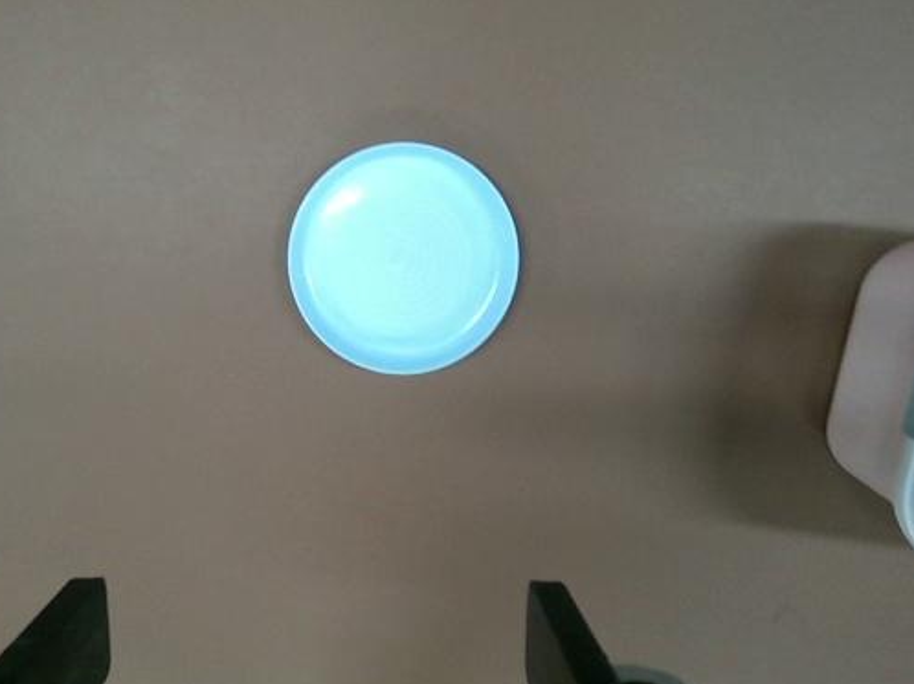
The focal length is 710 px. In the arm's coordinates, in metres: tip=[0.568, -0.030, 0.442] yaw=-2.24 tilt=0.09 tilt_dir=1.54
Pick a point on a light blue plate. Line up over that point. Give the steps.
Light blue plate: pixel (402, 253)
Going straight down, the gripper lands at: (388, 352)
Error right in the picture ≈ 0.013 m
Error up in the picture ≈ 0.082 m
Picture right, in the arm's axes = (cos(yaw), sin(yaw)) = (cos(-2.24), sin(-2.24)) = (-0.620, -0.784)
Picture up, in the arm's axes = (-sin(yaw), cos(yaw)) = (0.784, -0.620)
Move = error right × picture right + error up × picture up = 0.013 × (-0.620, -0.784) + 0.082 × (0.784, -0.620) = (0.056, -0.061) m
New position = tip + move = (0.568, -0.030) + (0.056, -0.061) = (0.624, -0.091) m
Length of the move = √(0.056² + (-0.061)²) = 0.083 m
Lined up already (within 0.02 m)? 0.083 ≥ 0.02, so no
